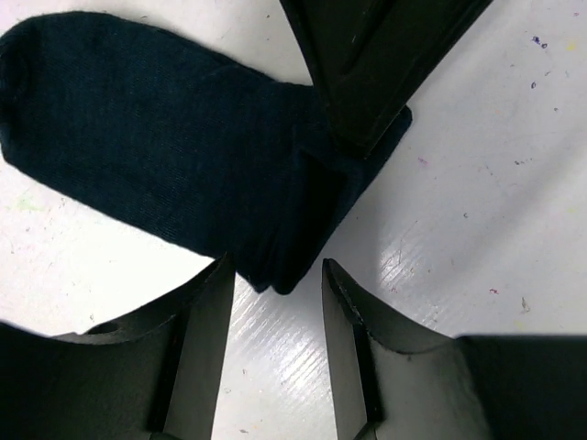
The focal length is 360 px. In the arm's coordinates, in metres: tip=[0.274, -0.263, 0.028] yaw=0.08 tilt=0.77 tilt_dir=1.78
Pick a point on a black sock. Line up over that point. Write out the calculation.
Black sock: at (156, 156)
Spot straight below the gripper: (280, 261)
Gap right in the picture ≈ -0.060 m
Gap up in the picture ≈ 0.046 m
Picture right, in the arm's axes = (cos(yaw), sin(yaw)) = (cos(0.08), sin(0.08)) = (0.997, 0.080)
Picture up, in the arm's axes = (-sin(yaw), cos(yaw)) = (-0.080, 0.997)
Move = gap right · picture right + gap up · picture up = -0.060 · (0.997, 0.080) + 0.046 · (-0.080, 0.997) = (-0.064, 0.041) m
Target = tip + move = (0.274, -0.263) + (-0.064, 0.041) = (0.210, -0.222) m
Length of the move = √((-0.064)² + 0.041²) = 0.076 m
Lined up to begin with (within 0.02 m)? 0.076 ≥ 0.02, so no
